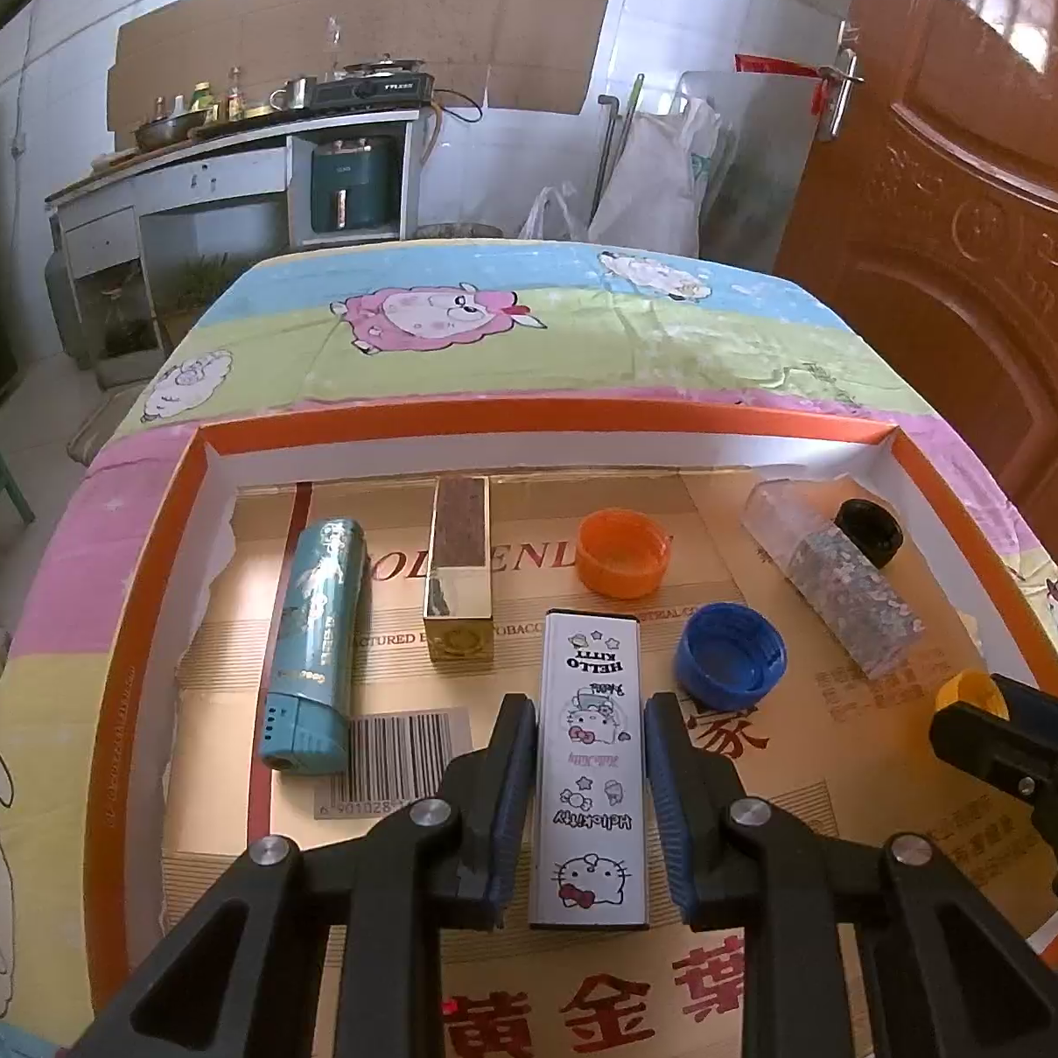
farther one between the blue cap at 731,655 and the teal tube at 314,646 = blue cap
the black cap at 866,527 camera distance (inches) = 7.8
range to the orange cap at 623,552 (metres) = 0.171
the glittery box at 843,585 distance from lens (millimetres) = 162
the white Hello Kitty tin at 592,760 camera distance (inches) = 4.4
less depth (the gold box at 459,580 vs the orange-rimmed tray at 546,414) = gold box
